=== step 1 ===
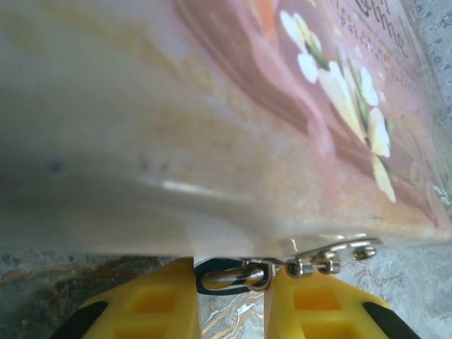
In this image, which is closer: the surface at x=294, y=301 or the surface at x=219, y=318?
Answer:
The surface at x=294, y=301 is the nearer one.
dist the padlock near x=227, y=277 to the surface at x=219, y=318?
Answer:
5.5 cm or so.
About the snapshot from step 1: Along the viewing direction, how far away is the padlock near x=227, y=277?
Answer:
About 7.5 cm from the camera.
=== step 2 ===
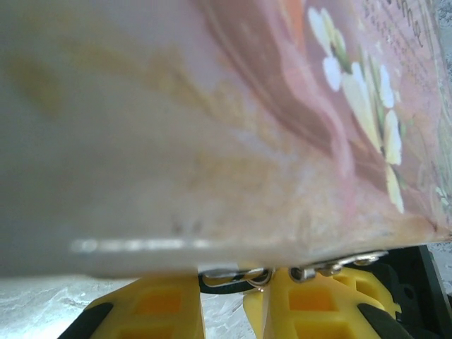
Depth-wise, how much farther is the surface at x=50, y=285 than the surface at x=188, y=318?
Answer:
About 6.1 cm further away.
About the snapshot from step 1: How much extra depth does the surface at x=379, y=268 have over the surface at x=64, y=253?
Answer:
It's 15.1 cm deeper.
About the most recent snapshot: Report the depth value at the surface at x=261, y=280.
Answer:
7.6 cm or so.
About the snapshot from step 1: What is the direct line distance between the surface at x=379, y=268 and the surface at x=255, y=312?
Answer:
About 15.8 cm.
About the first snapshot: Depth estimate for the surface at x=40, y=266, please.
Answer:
It's 8.2 cm away.
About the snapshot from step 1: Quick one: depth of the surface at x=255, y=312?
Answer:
Looks like 13.3 cm.
